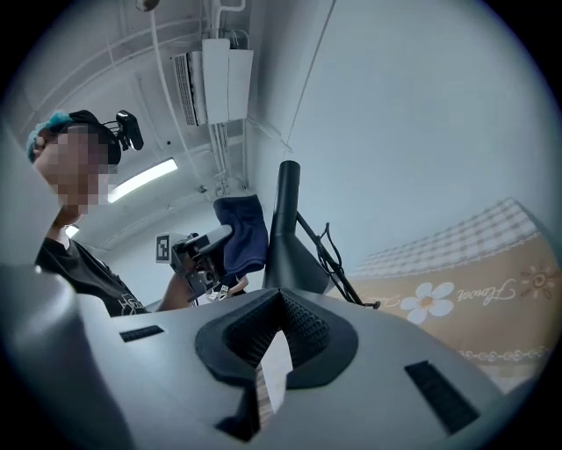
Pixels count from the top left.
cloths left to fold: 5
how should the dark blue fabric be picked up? pinch a bit of the fabric gently between the jaws and lift it slowly so it doesn't slip.
What depth does the camera see the spot at pixel [172, 202] at? Report lengths in m. Roughly is fine. 2.2
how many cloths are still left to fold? 5 cloths
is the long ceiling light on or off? it's on, glowing bright white.
From the camera's point of view, is the spot at pixel [313, 219] or the spot at pixel [260, 244] farther away? spot at pixel [313, 219]
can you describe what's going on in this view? a person in a dark top and a cap with a device strapped on it is on the left, with a handheld device and a dark blue cloth near their hands. there's a tan covering with flowers and a checked border on the right, and white walls and a ceiling with pipes and a long light behind. part of the gripper, grey with black pads, fills the bottom of the view.
How much distance separates the camera from the lamp at [286, 237]? Report lengths in m. Roughly is fine. 0.2
